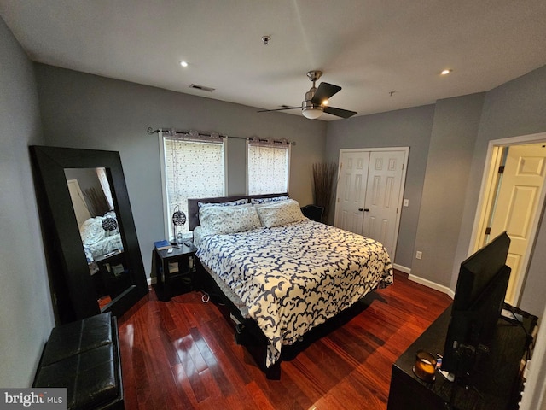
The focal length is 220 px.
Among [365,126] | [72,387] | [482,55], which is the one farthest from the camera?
[365,126]

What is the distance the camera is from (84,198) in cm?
209

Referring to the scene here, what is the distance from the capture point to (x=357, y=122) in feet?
13.1

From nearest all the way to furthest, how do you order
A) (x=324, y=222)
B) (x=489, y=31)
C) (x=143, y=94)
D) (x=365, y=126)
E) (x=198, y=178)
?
(x=489, y=31) < (x=143, y=94) < (x=198, y=178) < (x=365, y=126) < (x=324, y=222)

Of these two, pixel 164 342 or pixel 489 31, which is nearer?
pixel 489 31

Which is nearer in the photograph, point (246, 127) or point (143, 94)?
point (143, 94)

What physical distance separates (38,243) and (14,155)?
678 mm

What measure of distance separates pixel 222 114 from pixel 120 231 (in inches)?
79.3

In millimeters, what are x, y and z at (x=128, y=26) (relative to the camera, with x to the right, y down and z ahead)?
(-962, -1189, 1473)

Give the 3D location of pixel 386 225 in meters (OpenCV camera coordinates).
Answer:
(1.92, 0.34, 3.73)

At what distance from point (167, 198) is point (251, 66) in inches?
75.7

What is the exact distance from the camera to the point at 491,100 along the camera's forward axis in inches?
95.5

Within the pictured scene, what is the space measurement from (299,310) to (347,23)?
81.5 inches

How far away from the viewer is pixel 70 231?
189cm

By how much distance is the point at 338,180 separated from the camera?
14.5 feet

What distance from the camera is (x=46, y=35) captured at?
62.3 inches

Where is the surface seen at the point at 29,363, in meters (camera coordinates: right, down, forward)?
(-1.36, 0.88, 1.24)

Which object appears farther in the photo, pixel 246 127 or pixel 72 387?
pixel 246 127

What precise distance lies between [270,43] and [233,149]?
188 centimetres

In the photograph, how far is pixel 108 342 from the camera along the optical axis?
1535mm

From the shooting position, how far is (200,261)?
2.80 meters

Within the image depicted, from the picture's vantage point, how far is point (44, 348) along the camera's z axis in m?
1.49

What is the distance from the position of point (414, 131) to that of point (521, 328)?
2723 millimetres
